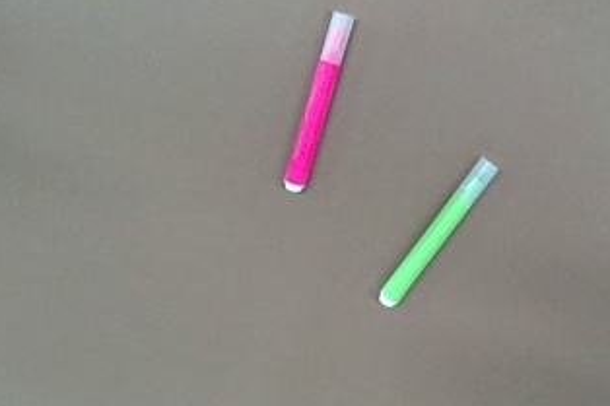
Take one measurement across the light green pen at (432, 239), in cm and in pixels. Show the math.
Actual size ≈ 13.3 cm
Edges: (384, 304), (491, 161)
Apparent size = √((491 − 384)² + (304 − 161)²) = 179 px
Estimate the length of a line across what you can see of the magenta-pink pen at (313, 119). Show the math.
Actual size ≈ 13.3 cm
Edges: (292, 192), (344, 15)
Apparent size = √((344 − 292)² + (192 − 15)²) = 184 px
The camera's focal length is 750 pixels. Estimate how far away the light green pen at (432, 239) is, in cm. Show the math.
Depth = focal length × actual size / apparent size = 750 × 13.3 / 179 = 55.7 cm
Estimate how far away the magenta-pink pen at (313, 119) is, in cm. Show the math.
Depth = focal length × actual size / apparent size = 750 × 13.3 / 184 = 54.2 cm
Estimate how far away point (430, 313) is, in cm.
57.2
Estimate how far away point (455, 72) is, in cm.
53.9
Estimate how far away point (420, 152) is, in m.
0.550
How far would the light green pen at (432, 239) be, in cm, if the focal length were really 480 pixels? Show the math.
Depth = focal length × actual size / apparent size = 480 × 13.3 / 179 = 35.7 cm
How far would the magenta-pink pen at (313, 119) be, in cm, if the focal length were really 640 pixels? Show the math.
Depth = focal length × actual size / apparent size = 640 × 13.3 / 184 = 46.3 cm
